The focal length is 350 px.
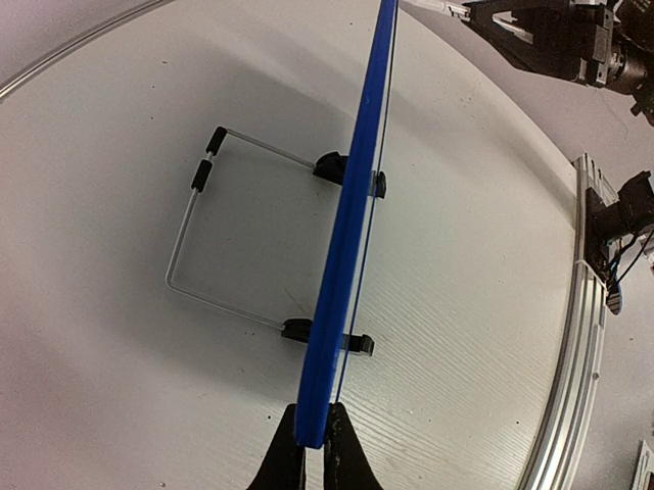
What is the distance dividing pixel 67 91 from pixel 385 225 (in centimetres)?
36.4

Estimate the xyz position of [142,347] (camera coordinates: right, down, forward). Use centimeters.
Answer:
(-12.9, 8.0, 22.5)

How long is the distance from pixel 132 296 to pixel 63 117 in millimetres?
197

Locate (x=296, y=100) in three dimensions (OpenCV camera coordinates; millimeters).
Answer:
(-24, -154, 367)

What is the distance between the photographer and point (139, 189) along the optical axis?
0.268m

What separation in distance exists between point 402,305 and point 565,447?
0.311m

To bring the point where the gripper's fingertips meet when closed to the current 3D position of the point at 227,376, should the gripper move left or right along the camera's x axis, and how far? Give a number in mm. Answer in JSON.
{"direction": "left", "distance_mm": 68}

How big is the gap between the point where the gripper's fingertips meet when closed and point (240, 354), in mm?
171

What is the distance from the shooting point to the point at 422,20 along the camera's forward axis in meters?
0.577

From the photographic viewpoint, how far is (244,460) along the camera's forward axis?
8.60 inches

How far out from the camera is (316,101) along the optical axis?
14.84 inches

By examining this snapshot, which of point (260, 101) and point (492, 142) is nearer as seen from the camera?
point (260, 101)

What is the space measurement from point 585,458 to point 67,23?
35.26 inches

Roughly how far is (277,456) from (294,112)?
34.7cm

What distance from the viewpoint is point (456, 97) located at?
49.4 cm

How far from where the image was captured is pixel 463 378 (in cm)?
30.8

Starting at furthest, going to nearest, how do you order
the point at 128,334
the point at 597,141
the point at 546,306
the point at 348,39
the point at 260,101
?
the point at 597,141 > the point at 348,39 > the point at 546,306 > the point at 260,101 > the point at 128,334

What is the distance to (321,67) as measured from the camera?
0.405 metres

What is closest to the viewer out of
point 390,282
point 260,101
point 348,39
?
point 390,282

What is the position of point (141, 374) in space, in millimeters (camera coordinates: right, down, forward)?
(-129, 98, 218)

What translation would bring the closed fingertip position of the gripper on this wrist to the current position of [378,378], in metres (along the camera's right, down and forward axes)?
(0.051, 0.068, 0.186)

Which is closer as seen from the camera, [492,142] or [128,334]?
[128,334]

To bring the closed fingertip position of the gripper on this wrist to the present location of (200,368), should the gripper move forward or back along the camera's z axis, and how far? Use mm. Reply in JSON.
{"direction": "forward", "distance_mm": 142}

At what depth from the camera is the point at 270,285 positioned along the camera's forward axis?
0.279m

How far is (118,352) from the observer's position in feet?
0.711

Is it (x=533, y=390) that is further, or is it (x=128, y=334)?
(x=533, y=390)

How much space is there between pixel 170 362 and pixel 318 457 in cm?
13.6
